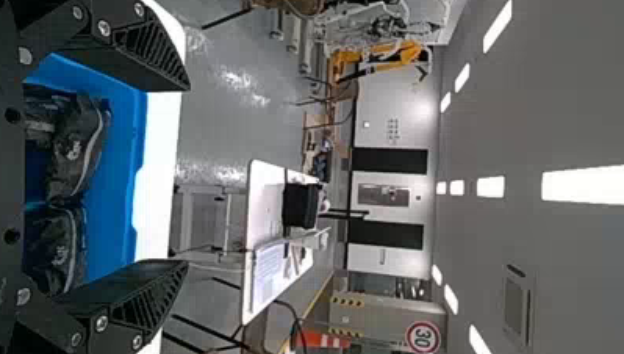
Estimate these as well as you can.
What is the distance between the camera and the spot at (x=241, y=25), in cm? 265.7 centimeters
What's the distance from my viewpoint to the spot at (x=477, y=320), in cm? 524.9 centimeters
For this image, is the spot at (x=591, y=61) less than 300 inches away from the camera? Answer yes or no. yes
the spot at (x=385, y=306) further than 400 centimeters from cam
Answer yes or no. yes
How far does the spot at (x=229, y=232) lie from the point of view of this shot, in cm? 261.1 centimeters
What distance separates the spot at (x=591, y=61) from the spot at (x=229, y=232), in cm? 321.8 centimeters
